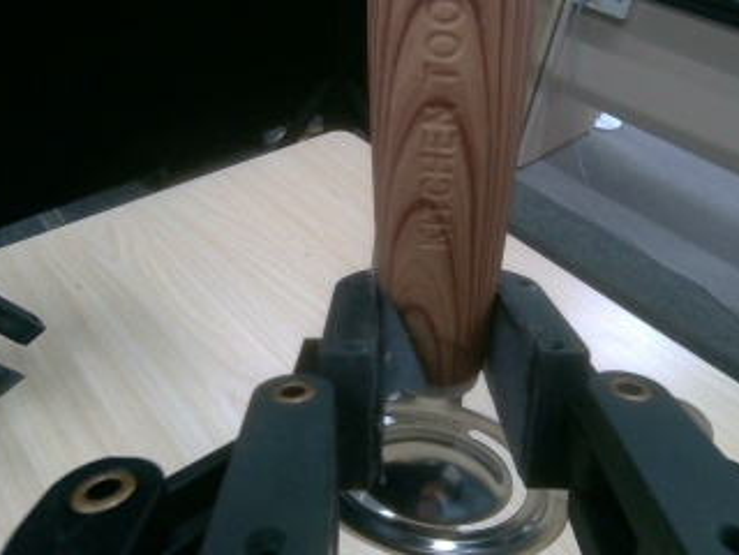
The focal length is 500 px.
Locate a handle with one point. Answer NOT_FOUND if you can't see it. 451,174
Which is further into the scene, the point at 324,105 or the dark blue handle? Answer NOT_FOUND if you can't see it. NOT_FOUND
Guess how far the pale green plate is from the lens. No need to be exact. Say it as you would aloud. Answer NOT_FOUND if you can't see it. NOT_FOUND
